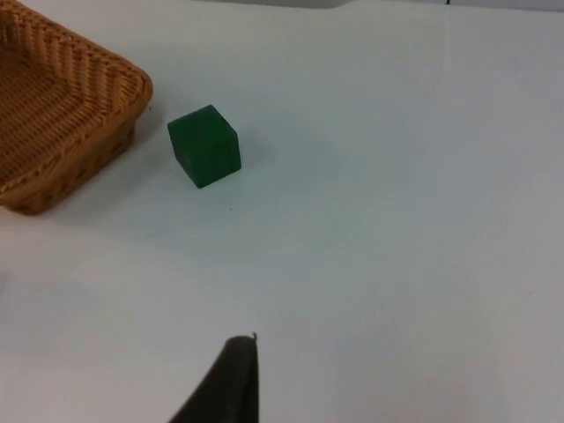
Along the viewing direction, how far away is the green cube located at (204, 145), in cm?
48.4 centimeters

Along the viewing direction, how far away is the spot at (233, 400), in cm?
8.8 centimeters

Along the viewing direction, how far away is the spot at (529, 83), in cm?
59.7 centimeters

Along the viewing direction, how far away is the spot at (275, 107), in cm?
58.5 centimeters

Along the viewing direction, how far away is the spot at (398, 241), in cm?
47.7 centimeters

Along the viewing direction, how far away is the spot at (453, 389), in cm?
39.9 centimeters

